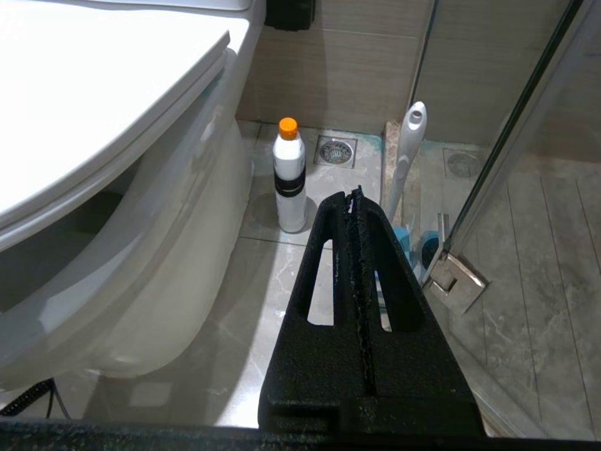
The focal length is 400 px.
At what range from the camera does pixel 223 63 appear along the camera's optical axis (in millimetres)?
534

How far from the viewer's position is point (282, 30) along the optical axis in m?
0.836

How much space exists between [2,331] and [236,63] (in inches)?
16.30

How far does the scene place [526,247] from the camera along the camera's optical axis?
369mm

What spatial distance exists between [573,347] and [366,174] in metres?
0.608

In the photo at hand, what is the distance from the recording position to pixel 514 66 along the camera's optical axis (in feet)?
1.055

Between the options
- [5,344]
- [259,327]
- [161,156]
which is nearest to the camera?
[5,344]

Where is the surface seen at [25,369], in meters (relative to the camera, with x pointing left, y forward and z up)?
(0.246, 0.360, -0.129)

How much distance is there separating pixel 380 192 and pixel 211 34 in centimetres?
54.0

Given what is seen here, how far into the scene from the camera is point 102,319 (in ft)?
1.355

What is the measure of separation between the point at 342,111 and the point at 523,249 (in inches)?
27.05

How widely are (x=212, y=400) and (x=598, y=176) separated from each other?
0.643m

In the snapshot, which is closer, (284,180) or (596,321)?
(596,321)

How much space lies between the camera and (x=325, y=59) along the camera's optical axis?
870 mm

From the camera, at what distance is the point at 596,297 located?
1.242ft

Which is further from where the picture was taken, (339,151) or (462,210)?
(339,151)

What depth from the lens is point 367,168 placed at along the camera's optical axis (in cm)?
96.7

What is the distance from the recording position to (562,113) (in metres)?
0.281

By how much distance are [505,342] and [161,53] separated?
0.535 m

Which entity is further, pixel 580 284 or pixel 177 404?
pixel 177 404

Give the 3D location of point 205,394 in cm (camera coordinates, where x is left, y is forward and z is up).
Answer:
(16.7, 69.8, -29.2)

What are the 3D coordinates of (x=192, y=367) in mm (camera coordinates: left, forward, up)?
(195, 723, -254)

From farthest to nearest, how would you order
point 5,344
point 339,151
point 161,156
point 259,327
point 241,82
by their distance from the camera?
point 339,151 > point 259,327 > point 241,82 > point 161,156 > point 5,344
